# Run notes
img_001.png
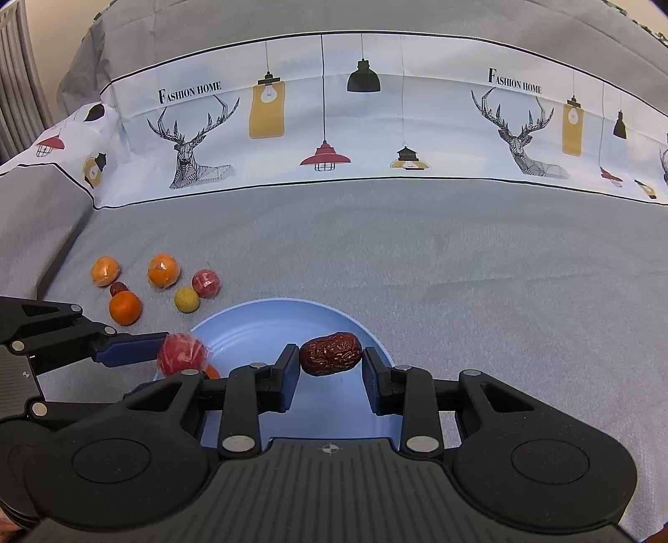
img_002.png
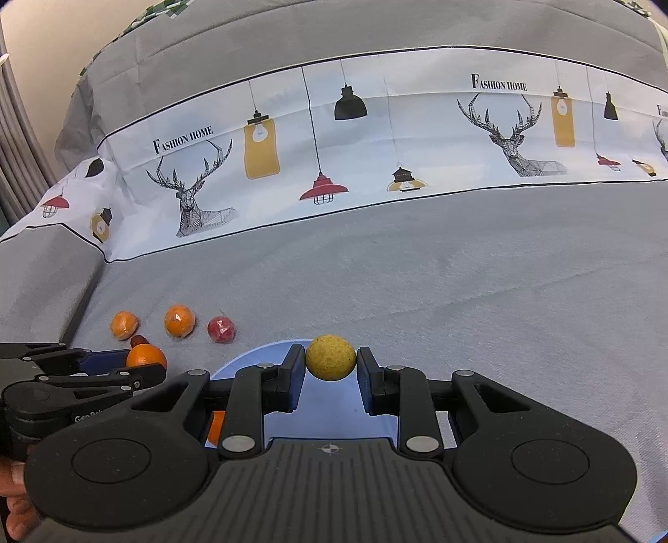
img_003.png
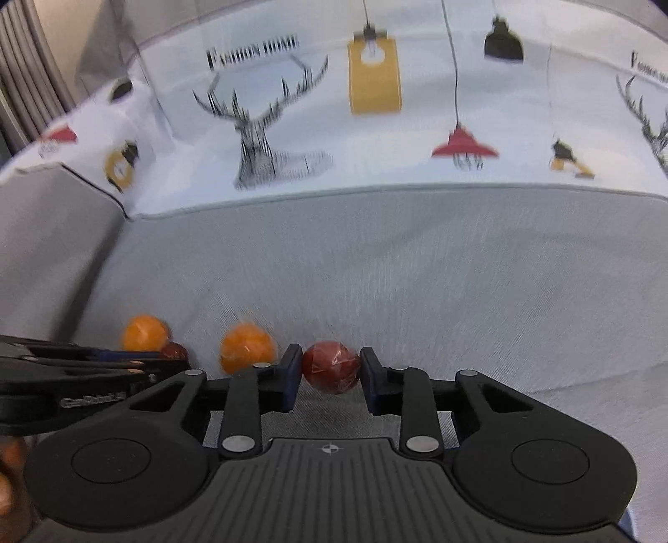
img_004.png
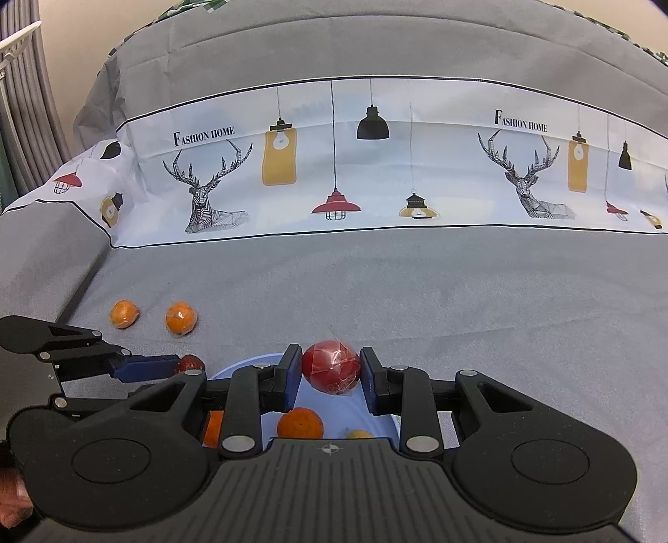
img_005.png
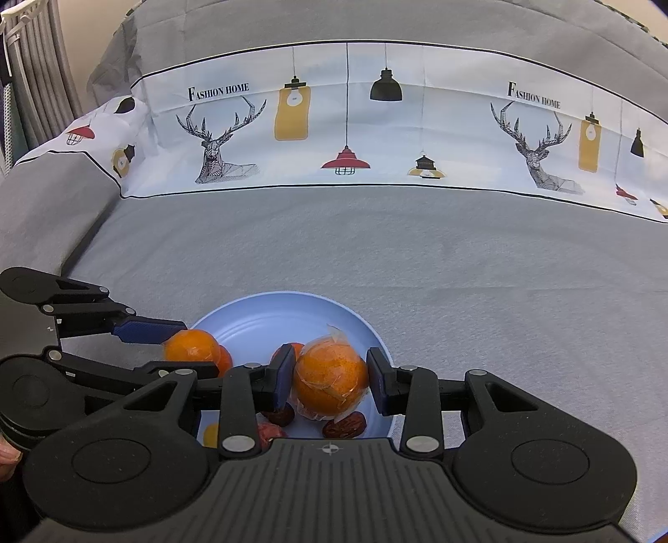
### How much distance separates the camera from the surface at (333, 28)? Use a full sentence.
The surface at (333, 28) sits 42.2 cm from the camera.

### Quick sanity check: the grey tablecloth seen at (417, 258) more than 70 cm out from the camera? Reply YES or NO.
NO.

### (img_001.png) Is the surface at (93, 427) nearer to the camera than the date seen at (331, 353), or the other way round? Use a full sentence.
Of the date seen at (331, 353) and the surface at (93, 427), the lower depth value goes to the surface at (93, 427).

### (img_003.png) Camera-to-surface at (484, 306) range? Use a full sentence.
The surface at (484, 306) lies at roughly 19.8 cm from the camera.

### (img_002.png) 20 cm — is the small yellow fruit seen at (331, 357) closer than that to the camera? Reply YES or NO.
YES.

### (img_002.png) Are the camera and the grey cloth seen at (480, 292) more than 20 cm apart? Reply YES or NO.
YES.

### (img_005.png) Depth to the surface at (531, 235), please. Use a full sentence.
From where the picture was taken, the surface at (531, 235) is about 36.4 cm away.

